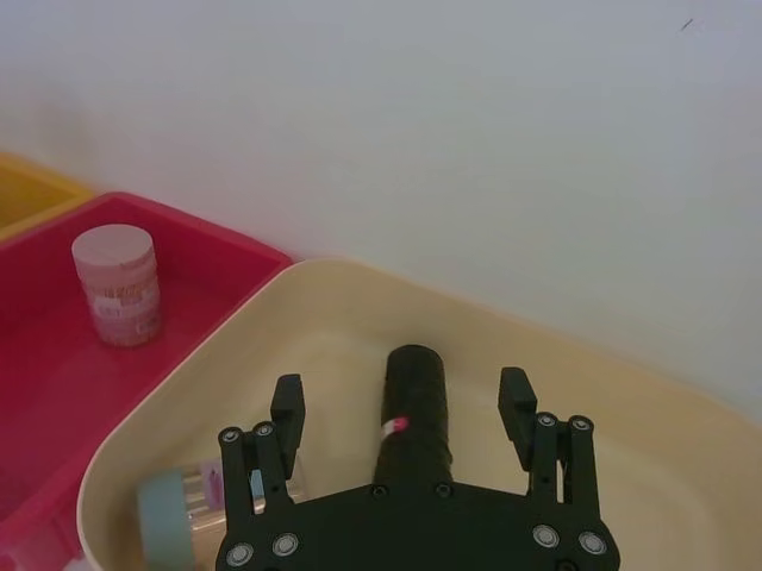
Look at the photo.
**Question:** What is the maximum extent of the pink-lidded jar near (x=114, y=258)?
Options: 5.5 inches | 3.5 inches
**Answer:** 3.5 inches

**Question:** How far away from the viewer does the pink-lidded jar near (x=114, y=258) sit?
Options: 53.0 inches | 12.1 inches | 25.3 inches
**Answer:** 12.1 inches

